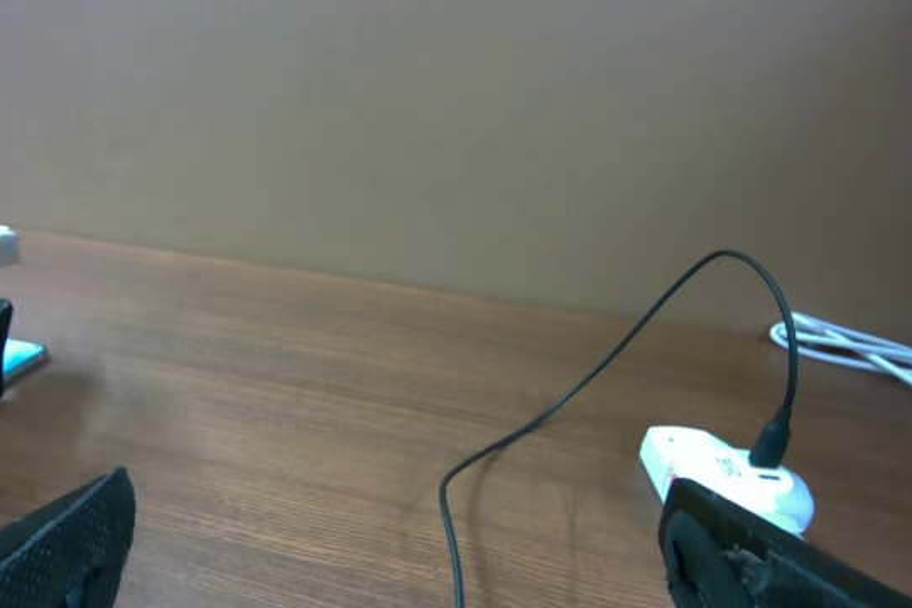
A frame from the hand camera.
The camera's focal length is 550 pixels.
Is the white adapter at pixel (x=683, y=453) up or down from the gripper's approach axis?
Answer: down
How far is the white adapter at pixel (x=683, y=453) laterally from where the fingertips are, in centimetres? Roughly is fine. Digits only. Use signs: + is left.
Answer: -18
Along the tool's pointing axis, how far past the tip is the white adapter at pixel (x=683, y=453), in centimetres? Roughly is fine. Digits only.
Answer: 21
